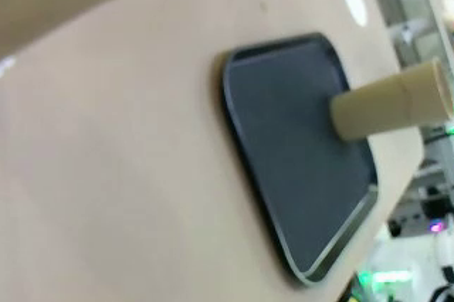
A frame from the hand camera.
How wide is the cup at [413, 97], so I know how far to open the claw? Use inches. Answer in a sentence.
For the cup at [413, 97], the width is 2.6 inches.
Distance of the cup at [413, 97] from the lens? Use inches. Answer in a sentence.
The estimated depth of the cup at [413, 97] from the camera is 25.1 inches.
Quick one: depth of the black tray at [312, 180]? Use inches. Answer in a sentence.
The black tray at [312, 180] lies at roughly 24.2 inches from the camera.
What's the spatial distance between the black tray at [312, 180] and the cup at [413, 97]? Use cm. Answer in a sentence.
The straight-line distance between the black tray at [312, 180] and the cup at [413, 97] is 17.2 centimetres.
